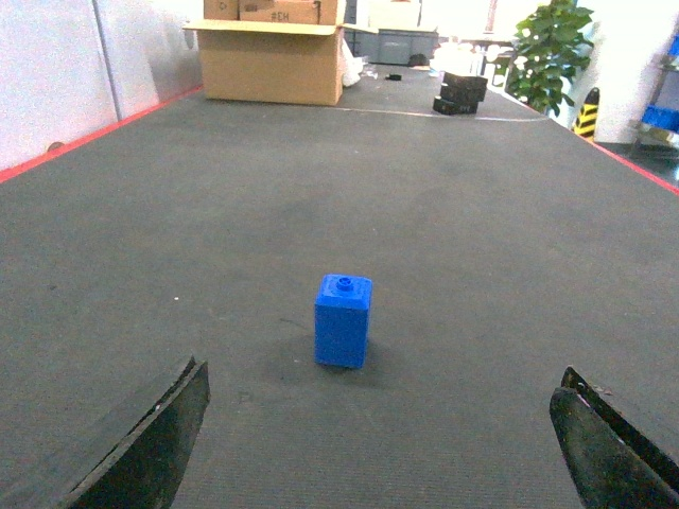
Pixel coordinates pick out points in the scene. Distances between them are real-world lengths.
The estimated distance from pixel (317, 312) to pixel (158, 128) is 37.9 inches.
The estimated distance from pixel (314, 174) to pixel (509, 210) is 14.7 inches.
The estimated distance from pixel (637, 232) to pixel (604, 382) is 16.0 inches.
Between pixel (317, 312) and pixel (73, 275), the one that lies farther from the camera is pixel (73, 275).
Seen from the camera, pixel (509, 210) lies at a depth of 29.0 inches.
